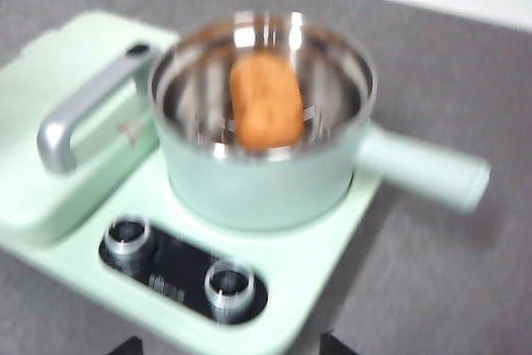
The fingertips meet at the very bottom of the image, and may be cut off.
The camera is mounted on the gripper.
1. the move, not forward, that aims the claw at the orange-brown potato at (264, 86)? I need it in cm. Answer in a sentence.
It needs 2.4 cm to the right and 5.8 cm up.
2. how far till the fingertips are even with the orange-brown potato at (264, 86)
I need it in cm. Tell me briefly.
The orange-brown potato at (264, 86): 22.7 cm.
